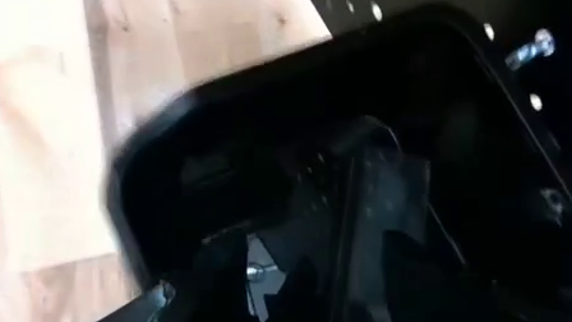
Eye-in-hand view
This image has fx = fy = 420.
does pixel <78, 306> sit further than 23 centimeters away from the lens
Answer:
No
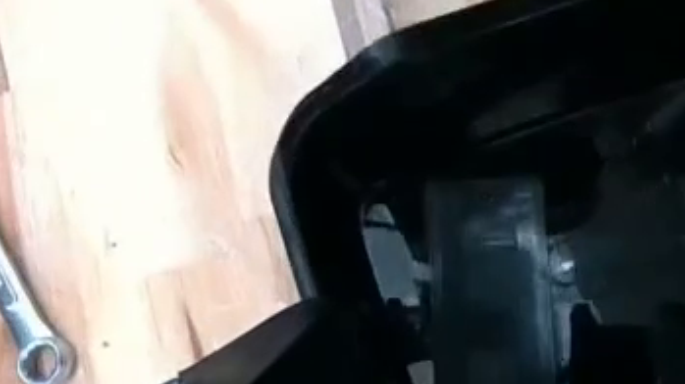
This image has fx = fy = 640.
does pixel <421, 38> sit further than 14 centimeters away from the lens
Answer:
No
